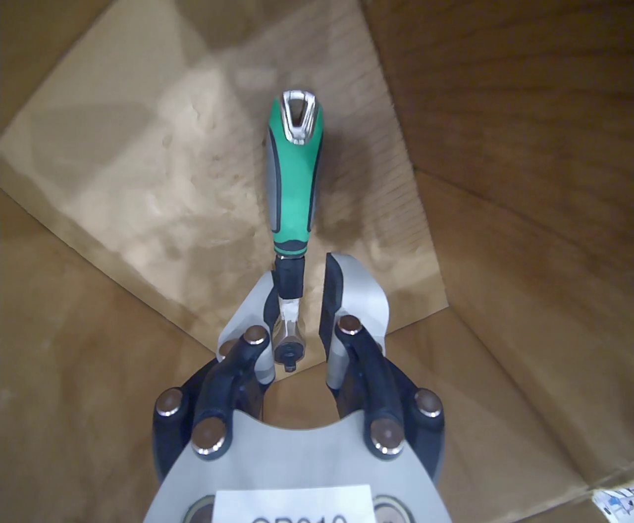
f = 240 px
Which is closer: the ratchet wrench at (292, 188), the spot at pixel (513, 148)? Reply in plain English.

Closer: the spot at pixel (513, 148)

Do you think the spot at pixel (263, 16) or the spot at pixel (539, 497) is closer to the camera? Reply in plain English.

That's the spot at pixel (263, 16).

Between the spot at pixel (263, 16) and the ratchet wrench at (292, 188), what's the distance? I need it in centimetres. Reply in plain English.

8.1 cm

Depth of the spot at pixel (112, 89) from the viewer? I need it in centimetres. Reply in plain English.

Its depth is about 11.1 cm.

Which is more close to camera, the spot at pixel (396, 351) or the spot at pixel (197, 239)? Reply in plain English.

I'd say the spot at pixel (197, 239).

